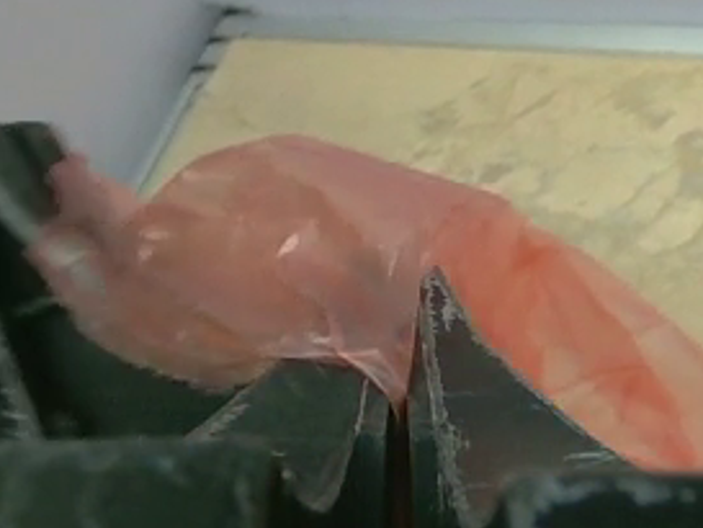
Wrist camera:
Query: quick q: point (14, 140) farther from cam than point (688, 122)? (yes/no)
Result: No.
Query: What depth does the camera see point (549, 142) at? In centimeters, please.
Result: About 61.5 cm.
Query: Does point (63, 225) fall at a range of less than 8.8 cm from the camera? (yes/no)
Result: No.
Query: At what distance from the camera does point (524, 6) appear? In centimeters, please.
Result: About 67.2 cm.
